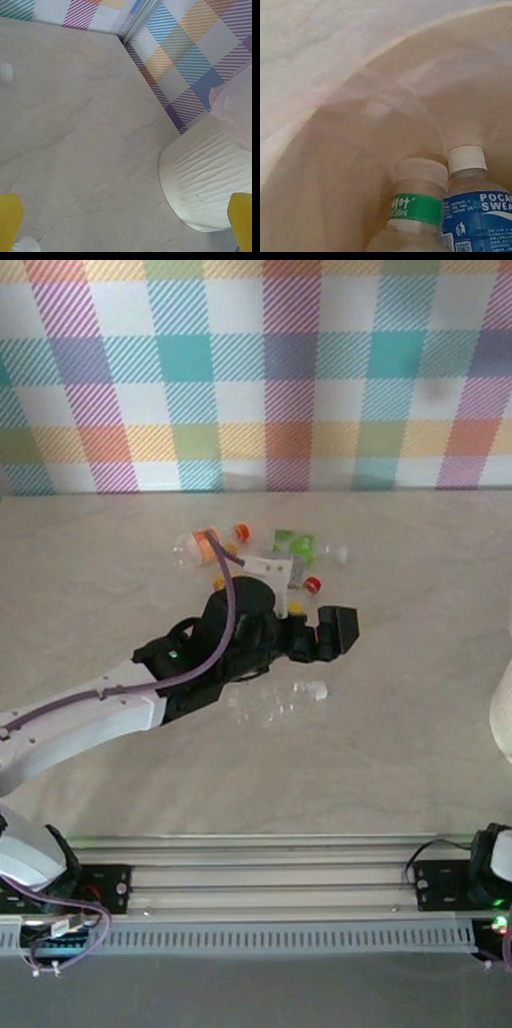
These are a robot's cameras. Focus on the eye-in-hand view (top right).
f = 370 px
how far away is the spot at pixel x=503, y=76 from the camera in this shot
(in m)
0.190 metres
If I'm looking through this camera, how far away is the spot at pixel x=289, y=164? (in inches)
5.5 inches
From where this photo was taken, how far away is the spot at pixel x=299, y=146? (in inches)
5.6 inches
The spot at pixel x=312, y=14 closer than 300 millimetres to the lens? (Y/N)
N
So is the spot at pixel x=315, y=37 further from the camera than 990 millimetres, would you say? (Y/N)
N
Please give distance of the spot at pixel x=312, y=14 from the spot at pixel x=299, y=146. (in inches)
16.3 inches
